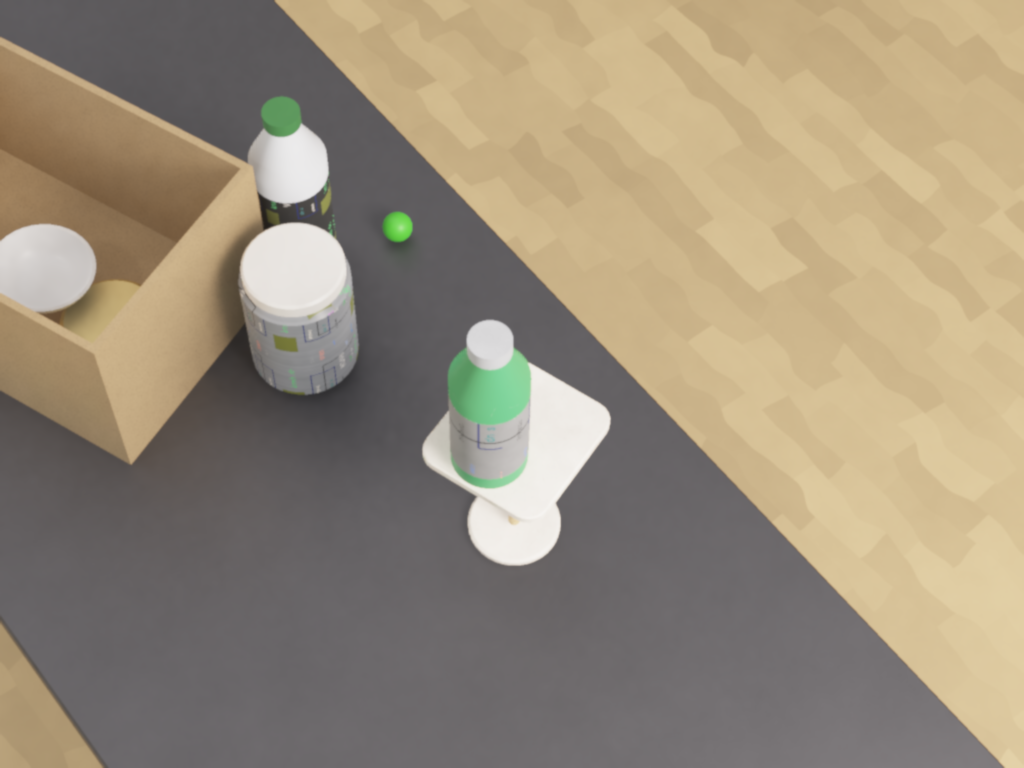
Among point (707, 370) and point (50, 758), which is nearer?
point (50, 758)

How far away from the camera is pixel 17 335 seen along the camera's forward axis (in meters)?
1.453

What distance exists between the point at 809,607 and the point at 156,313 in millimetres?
550

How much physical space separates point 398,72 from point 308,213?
1.135 meters

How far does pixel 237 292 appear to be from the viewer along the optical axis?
1569mm

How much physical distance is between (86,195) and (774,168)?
1164 mm

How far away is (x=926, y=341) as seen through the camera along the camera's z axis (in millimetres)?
2439

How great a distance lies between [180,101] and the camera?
5.681 ft

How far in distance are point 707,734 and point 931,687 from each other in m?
0.842

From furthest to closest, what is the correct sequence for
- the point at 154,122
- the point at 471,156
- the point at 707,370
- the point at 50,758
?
the point at 471,156 > the point at 707,370 > the point at 50,758 > the point at 154,122

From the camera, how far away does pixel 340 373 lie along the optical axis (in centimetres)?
156.6

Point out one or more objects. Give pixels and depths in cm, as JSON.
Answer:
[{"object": "bowl", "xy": [45, 267], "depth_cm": 159.2}, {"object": "bottle", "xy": [290, 170], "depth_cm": 151.2}]

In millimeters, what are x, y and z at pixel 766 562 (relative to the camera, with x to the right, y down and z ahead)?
(200, 140, 1504)

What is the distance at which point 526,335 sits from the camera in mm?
1609

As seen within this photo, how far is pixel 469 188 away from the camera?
255.2 cm

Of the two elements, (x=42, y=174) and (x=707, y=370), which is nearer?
(x=42, y=174)

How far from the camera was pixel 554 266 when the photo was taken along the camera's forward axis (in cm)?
249.0

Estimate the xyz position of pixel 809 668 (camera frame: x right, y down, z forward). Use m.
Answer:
(0.226, 0.216, 1.459)
